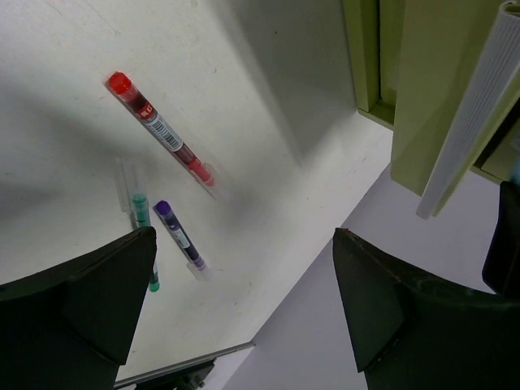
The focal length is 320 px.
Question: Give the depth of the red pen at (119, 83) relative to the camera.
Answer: ~5.9 inches

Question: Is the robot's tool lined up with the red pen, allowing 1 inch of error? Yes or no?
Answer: no

